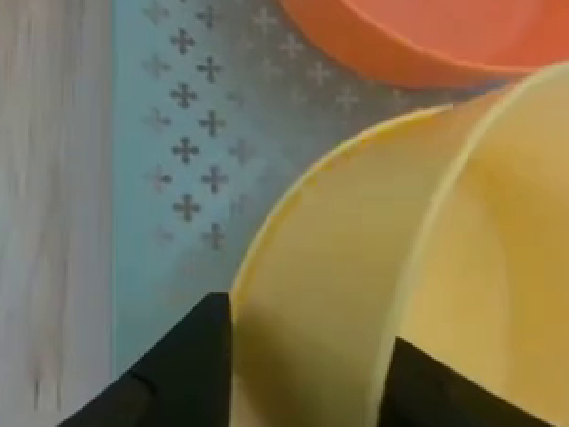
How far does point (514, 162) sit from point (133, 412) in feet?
0.312

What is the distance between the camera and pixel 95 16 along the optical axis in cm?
30.7

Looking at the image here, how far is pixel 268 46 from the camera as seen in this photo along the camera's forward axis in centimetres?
18.2

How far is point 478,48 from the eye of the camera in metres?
0.199

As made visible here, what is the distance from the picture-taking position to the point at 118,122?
0.168 m

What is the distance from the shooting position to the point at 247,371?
0.324 ft

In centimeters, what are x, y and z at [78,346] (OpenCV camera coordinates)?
(-9.8, 6.3, 28.3)

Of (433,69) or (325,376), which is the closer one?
(325,376)

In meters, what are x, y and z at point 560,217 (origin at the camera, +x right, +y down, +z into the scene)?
(0.058, 0.001, 0.137)

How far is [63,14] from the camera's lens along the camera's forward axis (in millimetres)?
302

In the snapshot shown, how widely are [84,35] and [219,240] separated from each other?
18.6 centimetres

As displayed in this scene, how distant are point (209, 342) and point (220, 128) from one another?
101mm

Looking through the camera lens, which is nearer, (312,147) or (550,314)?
(550,314)

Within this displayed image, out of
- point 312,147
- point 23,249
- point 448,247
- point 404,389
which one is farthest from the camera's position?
point 23,249

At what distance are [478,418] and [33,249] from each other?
258 mm

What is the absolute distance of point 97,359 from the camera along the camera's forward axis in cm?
28.4

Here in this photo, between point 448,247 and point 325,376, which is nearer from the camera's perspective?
point 325,376

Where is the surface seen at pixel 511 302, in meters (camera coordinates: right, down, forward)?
(0.051, 0.020, 0.146)

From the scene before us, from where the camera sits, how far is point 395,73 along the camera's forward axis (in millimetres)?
174

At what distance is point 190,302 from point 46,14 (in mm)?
206

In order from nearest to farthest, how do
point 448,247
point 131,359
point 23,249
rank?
point 448,247, point 131,359, point 23,249

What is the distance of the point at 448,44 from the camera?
0.647ft

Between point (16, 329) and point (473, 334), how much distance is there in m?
0.217
